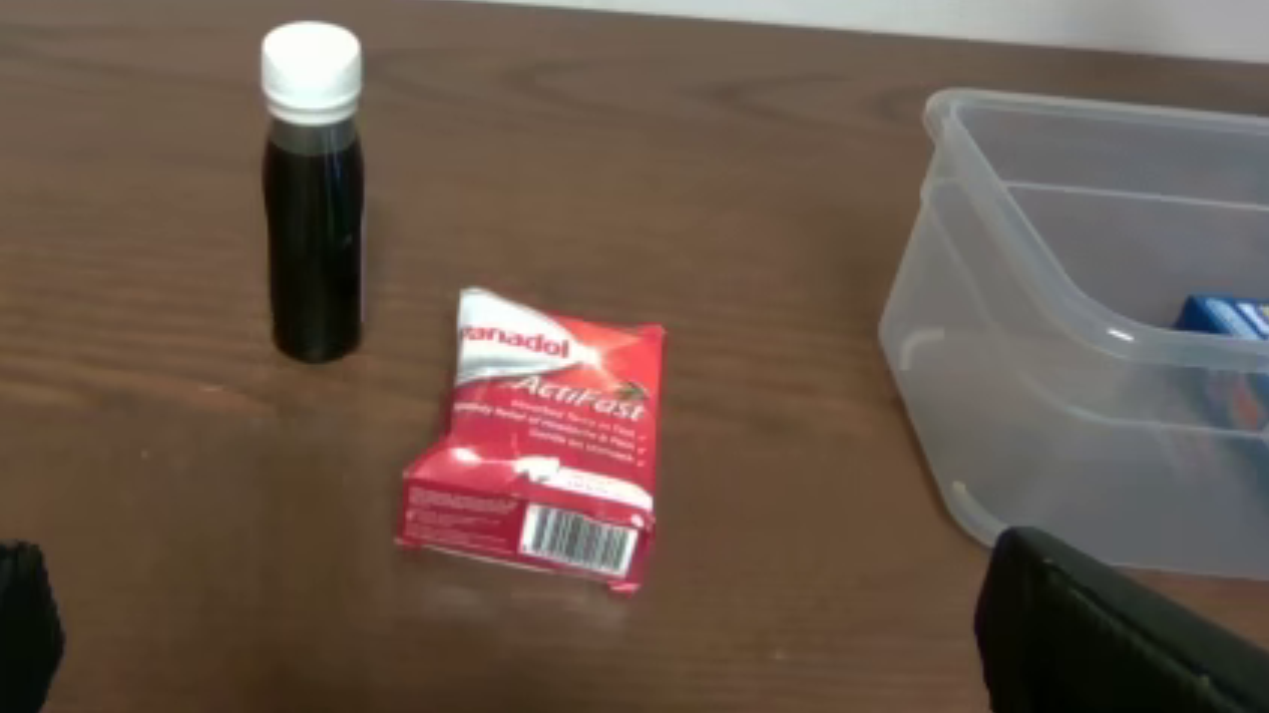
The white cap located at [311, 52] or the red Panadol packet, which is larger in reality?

the red Panadol packet

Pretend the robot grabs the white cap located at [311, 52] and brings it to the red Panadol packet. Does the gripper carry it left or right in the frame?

right

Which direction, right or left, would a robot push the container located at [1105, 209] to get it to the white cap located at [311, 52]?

left

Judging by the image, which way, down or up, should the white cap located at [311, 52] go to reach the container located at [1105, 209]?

down

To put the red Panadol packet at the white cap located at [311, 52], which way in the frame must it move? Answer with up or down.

up

